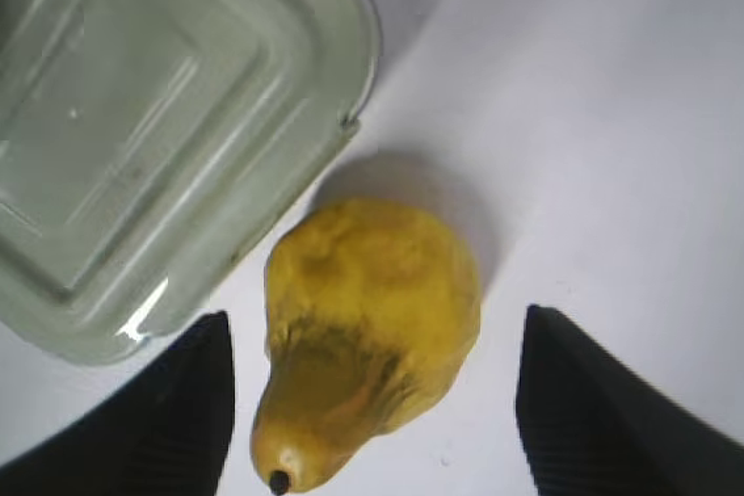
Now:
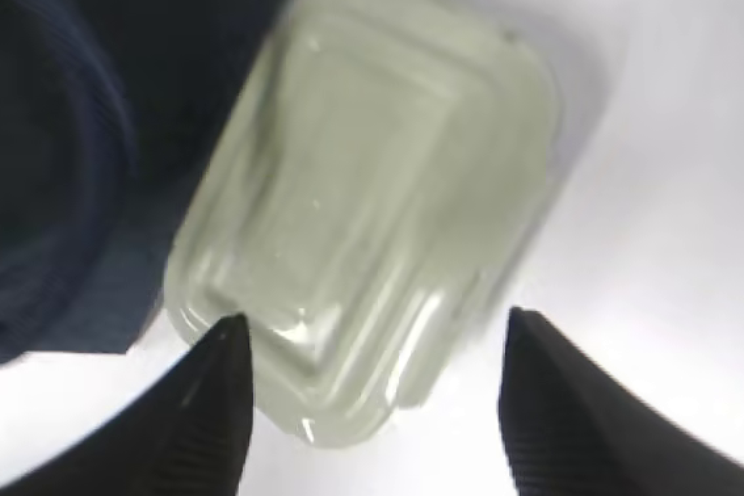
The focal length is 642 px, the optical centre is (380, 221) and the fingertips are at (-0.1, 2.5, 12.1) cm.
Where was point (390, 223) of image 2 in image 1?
[169, 159]
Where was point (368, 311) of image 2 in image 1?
[136, 247]
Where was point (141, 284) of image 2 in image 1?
out of view
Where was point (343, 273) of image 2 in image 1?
[106, 201]
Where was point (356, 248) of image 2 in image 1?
[125, 176]
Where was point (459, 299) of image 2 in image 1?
[240, 245]
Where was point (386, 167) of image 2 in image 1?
[171, 91]
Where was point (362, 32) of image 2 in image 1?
out of view
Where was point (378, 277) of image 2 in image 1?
[151, 214]
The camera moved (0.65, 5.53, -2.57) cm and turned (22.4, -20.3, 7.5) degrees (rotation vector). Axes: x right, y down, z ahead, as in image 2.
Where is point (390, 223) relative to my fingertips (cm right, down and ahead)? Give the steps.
In image 1: (169, 159)
Lens distortion: small
Corrected for the turn = (169, 159) rotated by (-22.4, 20.3, -7.5) degrees = (412, 428)
Shift in y = 428 − 223 = 205 px
Pixels from centre = 428 − 221 = 207 px
Depth = (focal length × move down − pixels from centre × move ahead) ÷ shift = (642 × 5.53 − 207 × (-2.57)) ÷ 205 = (3550.26 − (-531.99)) ÷ 205 = 4082.25 ÷ 205 = 19.9 cm
Right of the camera = (x − centre x) × depth ÷ focal length = (390 − 380) × 19.9 ÷ 642 = 0.3 cm
Down from the camera = (y − centre y) × depth ÷ focal length = (223 − 221) × 19.9 ÷ 642 = 0.1 cm
Offset = (right, down, depth) − fingertips = (0.3, 0.1, 19.9) − (-0.1, 2.5, 12.1) = (0.4, -2.4, 7.8) cm
Is that point where the fingertips would close? no
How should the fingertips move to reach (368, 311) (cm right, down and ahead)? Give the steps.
In image 1: (136, 247)
Lens distortion: small
Corrected for the turn = (136, 247) rotated by (-22.4, 20.3, -7.5) degrees = (387, 526)
Shift in y = 526 − 311 = 215 px
Pixels from centre = 526 − 221 = 305 px
Depth = (focal length × move down − pixels from centre × move ahead) ÷ shift = (642 × 5.53 − 305 × (-2.57)) ÷ 215 = (3550.26 − (-783.85)) ÷ 215 = 4334.11 ÷ 215 = 20.2 cm
Right of the camera = (x − centre x) × depth ÷ focal length = (368 − 380) × 20.2 ÷ 642 = -0.4 cm
Down from the camera = (y − centre y) × depth ÷ focal length = (311 − 221) × 20.2 ÷ 642 = 2.8 cm
Offset = (right, down, depth) − fingertips = (-0.4, 2.8, 20.2) − (-0.1, 2.5, 12.1) = (-0.3, 0.3, 8.1) cm
Is that point where the fingertips would close? no
